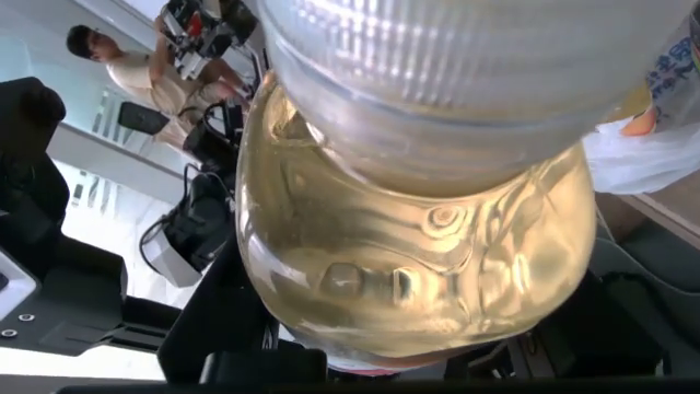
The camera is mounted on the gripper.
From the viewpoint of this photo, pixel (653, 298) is 973 millimeters away.
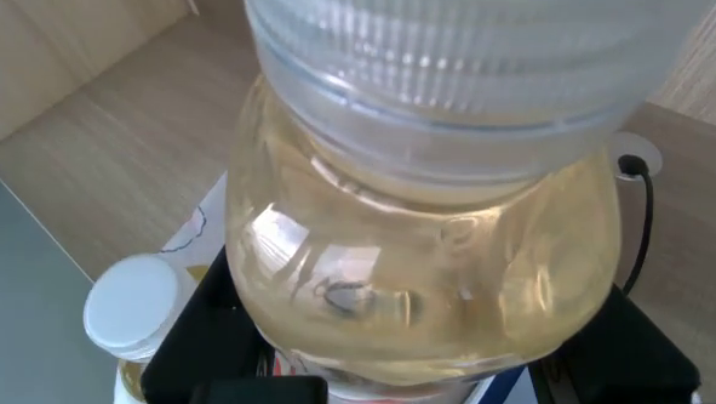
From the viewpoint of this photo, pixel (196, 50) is 555 millimeters away.
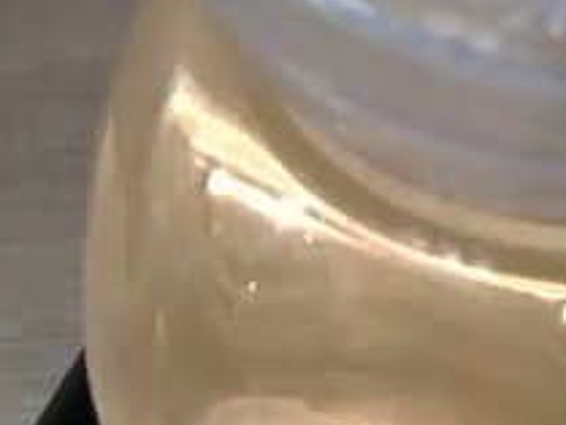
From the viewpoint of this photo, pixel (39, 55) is 266 millimeters away.
